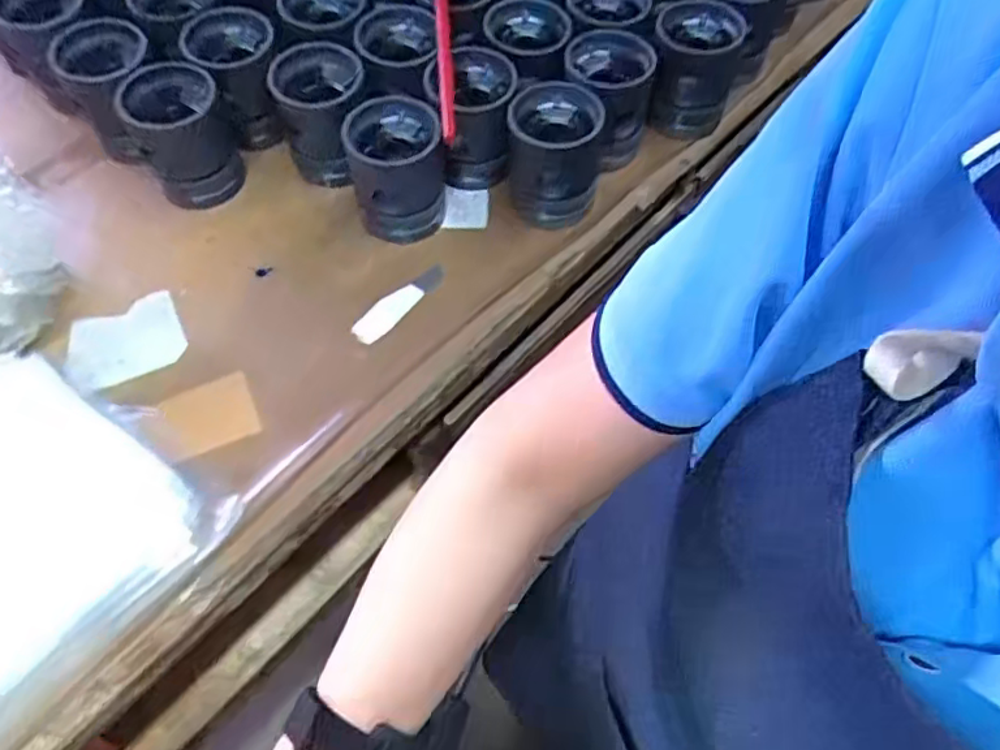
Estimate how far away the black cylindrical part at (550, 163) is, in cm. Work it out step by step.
Endpoints: (554, 81), (554, 229)
True span ≈ 14.9 cm
Span in pixels = 229 − 81 = 148 px
Focal length ≈ 720 px
Distance from the camera = focal length × true span ÷ span in pixels = 720 × 14.9 ÷ 148 = 72.5 cm
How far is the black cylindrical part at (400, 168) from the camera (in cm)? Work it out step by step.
Endpoints: (382, 96), (414, 241)
True span ≈ 15.2 cm
Span in pixels = √((414 − 382)² + (241 − 96)²) = 148 px
Distance from the camera = focal length × true span ÷ span in pixels = 720 × 15.2 ÷ 148 = 73.9 cm
